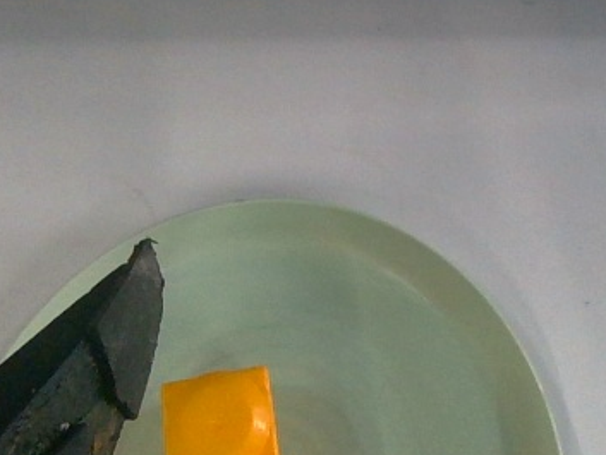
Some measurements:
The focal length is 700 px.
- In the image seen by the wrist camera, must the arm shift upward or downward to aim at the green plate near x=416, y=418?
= down
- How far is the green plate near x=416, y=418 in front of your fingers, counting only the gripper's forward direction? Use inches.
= 3.1
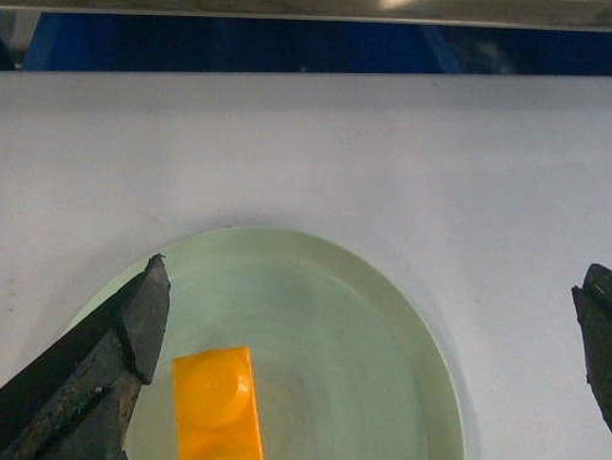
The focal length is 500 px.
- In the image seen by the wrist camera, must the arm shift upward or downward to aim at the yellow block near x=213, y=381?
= down
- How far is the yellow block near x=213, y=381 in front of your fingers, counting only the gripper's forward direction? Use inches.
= 1.5
